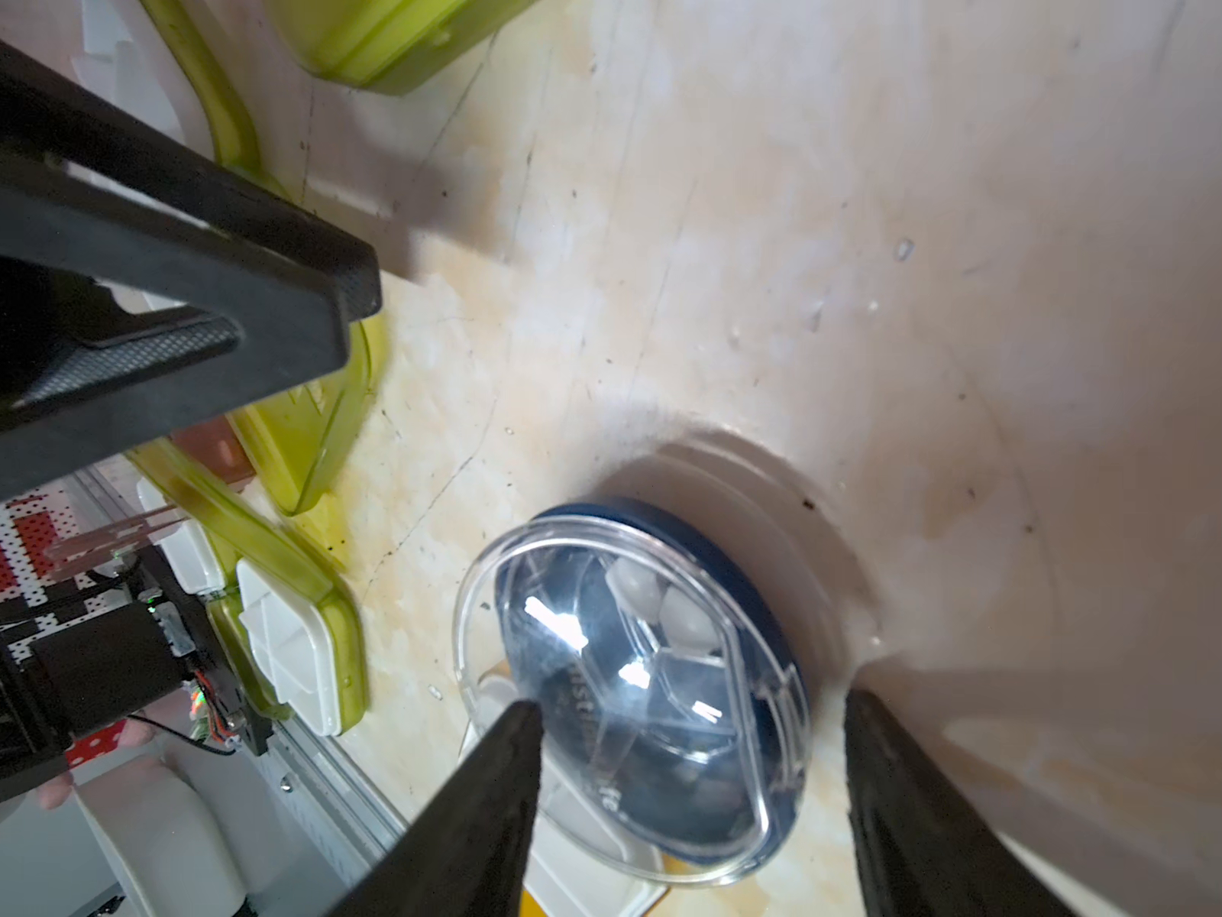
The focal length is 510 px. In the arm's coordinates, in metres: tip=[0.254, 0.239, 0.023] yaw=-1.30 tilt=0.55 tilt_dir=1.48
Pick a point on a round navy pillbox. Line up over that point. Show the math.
Round navy pillbox: pixel (632, 636)
Going straight down, the gripper lands at: (713, 711)
Offset right in the picture ≈ -0.019 m
Offset up in the picture ≈ 0.010 m
Picture right, in the arm's axes = (cos(yaw), sin(yaw)) = (cos(-1.30), sin(-1.30)) = (0.267, -0.964)
Picture up, in the arm's axes = (-sin(yaw), cos(yaw)) = (0.964, 0.267)
Move = offset right × picture right + offset up × picture up = -0.019 × (0.267, -0.964) + 0.010 × (0.964, 0.267) = (0.005, 0.021) m
Goal = tip + move = (0.254, 0.239) + (0.005, 0.021) = (0.259, 0.260) m
Distance to move = √(0.005² + 0.021²) = 0.022 m
Lined up before moving (within 0.02 m)? 0.022 ≥ 0.02, so no
